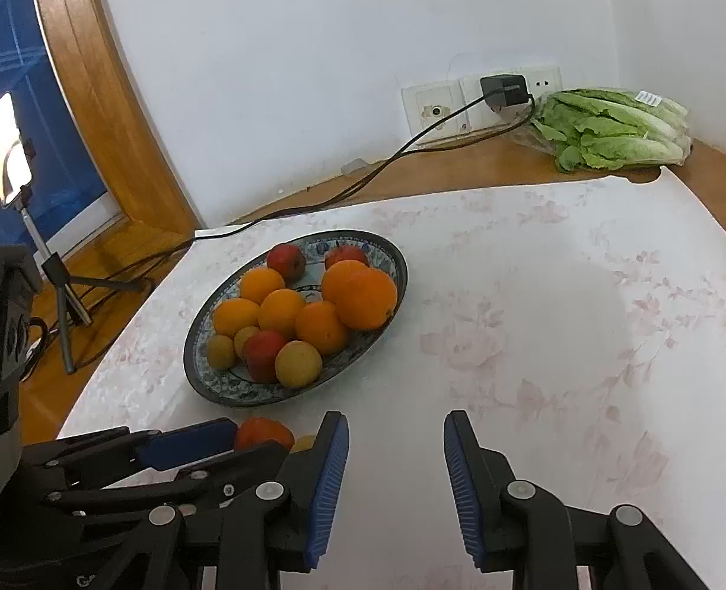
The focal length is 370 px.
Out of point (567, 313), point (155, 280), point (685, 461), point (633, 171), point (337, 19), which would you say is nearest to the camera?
point (685, 461)

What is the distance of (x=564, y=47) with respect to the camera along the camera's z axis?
1.385 ft

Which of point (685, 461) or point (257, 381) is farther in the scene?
point (257, 381)

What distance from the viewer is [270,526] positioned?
0.067 metres

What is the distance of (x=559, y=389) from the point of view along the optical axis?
0.519 ft

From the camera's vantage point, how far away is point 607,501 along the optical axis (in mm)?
108

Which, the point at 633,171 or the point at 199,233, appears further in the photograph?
the point at 199,233

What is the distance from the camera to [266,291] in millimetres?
261

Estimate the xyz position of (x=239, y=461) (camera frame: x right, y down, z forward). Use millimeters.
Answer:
(-53, 68, 135)

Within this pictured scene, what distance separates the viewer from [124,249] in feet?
1.554

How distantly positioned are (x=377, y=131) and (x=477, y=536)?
1.660 feet

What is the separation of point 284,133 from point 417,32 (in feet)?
0.762

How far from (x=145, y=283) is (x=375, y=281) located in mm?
425

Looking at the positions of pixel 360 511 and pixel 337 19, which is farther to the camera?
pixel 337 19

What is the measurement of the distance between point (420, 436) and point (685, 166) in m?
0.420

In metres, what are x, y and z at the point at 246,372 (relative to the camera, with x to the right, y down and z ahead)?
(-0.079, 0.051, 0.233)

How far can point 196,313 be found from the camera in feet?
1.073

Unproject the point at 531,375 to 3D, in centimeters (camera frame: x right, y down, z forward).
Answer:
(8.7, 4.1, 17.0)

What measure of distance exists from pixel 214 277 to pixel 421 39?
16.07 inches

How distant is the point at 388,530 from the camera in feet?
0.442

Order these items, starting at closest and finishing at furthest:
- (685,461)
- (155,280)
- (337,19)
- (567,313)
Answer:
(685,461) < (567,313) < (337,19) < (155,280)

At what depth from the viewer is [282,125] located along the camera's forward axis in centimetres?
45.4

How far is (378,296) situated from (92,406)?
0.304 meters
